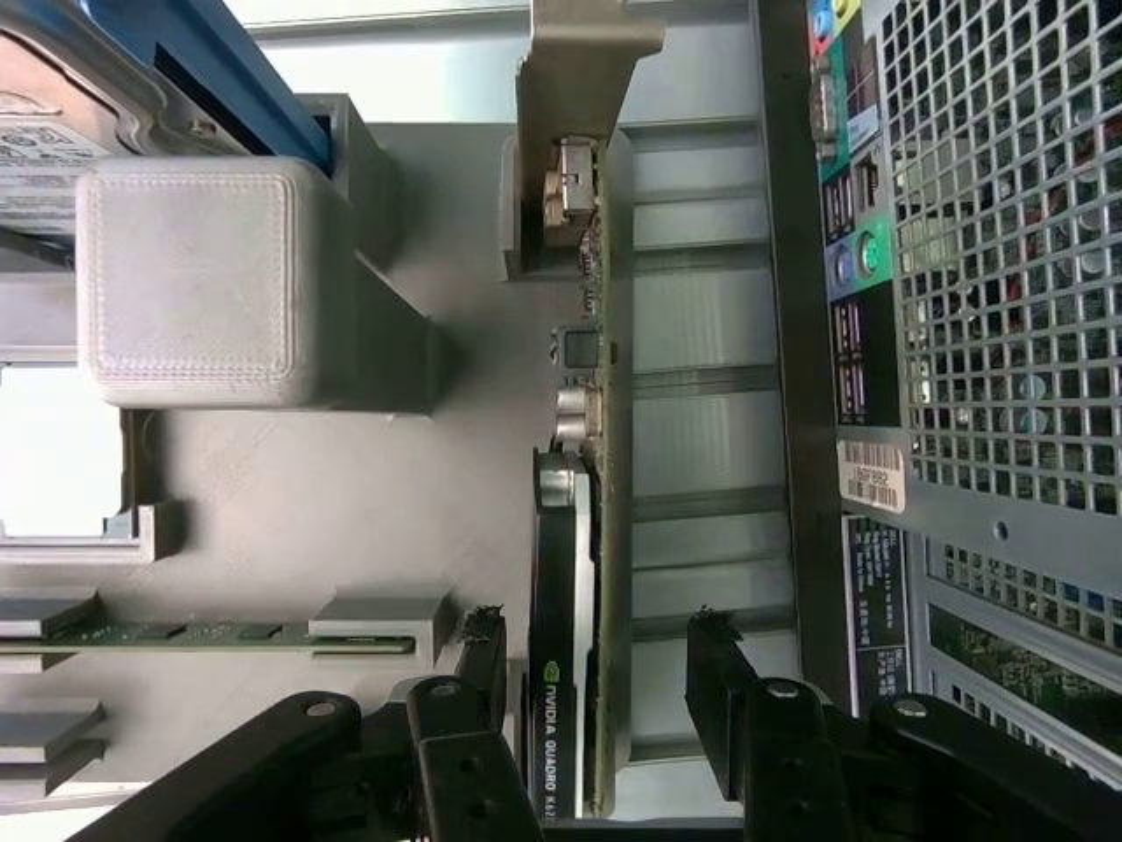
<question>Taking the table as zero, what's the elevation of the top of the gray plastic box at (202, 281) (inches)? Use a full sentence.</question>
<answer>The top of the gray plastic box at (202, 281) is 5.6 inches above the table.</answer>
